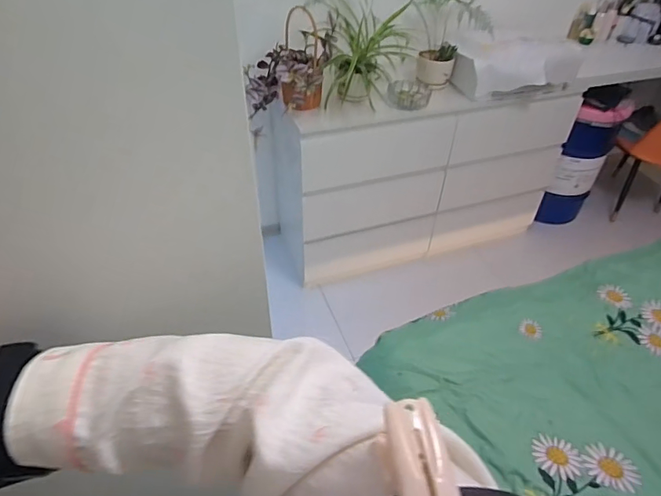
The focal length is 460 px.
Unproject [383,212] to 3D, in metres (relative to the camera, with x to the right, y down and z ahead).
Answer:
(0.212, -0.142, 1.799)

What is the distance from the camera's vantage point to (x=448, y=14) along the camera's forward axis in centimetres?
152.5

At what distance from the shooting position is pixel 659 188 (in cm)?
214.0

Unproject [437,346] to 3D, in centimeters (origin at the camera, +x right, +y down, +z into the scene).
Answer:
(25.8, 23.7, 108.6)

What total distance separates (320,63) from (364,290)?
89.1 cm

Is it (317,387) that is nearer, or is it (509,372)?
(317,387)

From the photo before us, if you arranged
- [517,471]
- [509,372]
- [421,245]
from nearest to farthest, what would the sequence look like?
[517,471]
[509,372]
[421,245]

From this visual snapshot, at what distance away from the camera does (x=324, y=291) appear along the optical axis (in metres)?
1.88

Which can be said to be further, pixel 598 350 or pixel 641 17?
pixel 641 17

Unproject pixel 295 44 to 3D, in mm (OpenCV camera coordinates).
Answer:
(-108, -651, 1472)

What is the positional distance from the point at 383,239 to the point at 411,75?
2.098 ft

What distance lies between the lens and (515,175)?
186.2cm

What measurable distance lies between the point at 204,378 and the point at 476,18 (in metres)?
1.58

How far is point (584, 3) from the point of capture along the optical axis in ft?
5.95

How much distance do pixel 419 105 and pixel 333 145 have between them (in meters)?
0.33

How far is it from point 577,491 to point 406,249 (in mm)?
1199

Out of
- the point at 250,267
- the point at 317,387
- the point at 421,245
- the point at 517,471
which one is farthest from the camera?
the point at 421,245

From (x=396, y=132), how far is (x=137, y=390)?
1.41 meters

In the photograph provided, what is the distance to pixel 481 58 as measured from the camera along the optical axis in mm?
1495

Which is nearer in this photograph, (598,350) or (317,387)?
(317,387)

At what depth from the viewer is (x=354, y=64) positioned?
1.41 meters

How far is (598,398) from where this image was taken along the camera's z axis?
996mm

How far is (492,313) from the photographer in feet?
3.80
